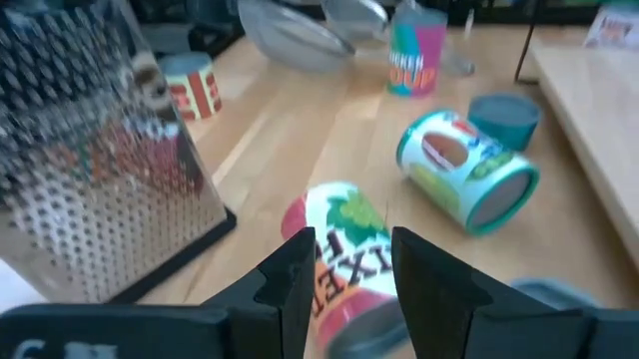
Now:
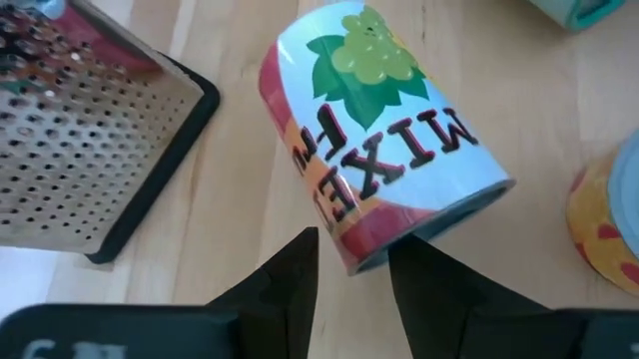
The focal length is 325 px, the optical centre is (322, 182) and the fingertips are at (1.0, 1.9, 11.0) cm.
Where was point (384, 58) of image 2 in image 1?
[369, 216]
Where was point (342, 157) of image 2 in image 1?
[339, 260]
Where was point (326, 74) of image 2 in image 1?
[336, 215]
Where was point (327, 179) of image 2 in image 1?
[326, 274]
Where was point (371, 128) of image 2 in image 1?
[359, 247]
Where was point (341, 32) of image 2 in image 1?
[346, 198]
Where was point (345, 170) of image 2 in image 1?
[340, 268]
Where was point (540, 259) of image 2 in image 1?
out of view
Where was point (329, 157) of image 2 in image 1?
[330, 260]
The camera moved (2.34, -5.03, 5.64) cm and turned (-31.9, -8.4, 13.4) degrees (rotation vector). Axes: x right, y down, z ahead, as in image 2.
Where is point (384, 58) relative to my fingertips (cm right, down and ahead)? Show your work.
Match in image 1: (369, 216)
Lens distortion: small
Without the rotation = (369, 216) rotated by (31.9, 8.4, -13.4) degrees = (413, 2)
Shift in y = 2 - 58 = -56 px
Pixels from centre = 2 - 182 = -180 px
Depth = (focal length * move down - pixels from centre * move ahead) / shift = (325 * (-5.03) - (-180) * 5.64) / (-56) = (-1634.75 - (-1015.2)) / (-56) = -619.55 / (-56) = 11.1 cm
Right of the camera = (x - centre x) * depth / focal length = (384 - 322) * 11.1 / 325 = 2.1 cm
Down from the camera = (y - centre y) * depth / focal length = (58 - 182) * 11.1 / 325 = -4.2 cm
From the fingertips = (right, down, depth) - fingertips = (2.1, -4.2, 11.1) - (1.0, 1.9, 11.0) = (1.1, -6.1, 0.1) cm
Between the fingers? no
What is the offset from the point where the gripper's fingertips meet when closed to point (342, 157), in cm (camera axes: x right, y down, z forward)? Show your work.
Match in image 1: (339, 260)
Lens distortion: small
Without the rotation = (339, 260) rotated by (31.9, 8.4, -13.4) degrees = (386, 62)
Shift in y = 62 - 157 = -95 px
Pixels from centre = 62 - 182 = -120 px
Depth = (focal length * move down - pixels from centre * move ahead) / shift = (325 * (-5.03) - (-120) * 5.64) / (-95) = (-1634.75 - (-676.8)) / (-95) = -957.95 / (-95) = 10.1 cm
Right of the camera = (x - centre x) * depth / focal length = (342 - 322) * 10.1 / 325 = 0.6 cm
Down from the camera = (y - centre y) * depth / focal length = (157 - 182) * 10.1 / 325 = -0.8 cm
From the fingertips = (right, down, depth) - fingertips = (0.6, -0.8, 10.1) - (1.0, 1.9, 11.0) = (-0.4, -2.7, -0.9) cm
Between the fingers? no
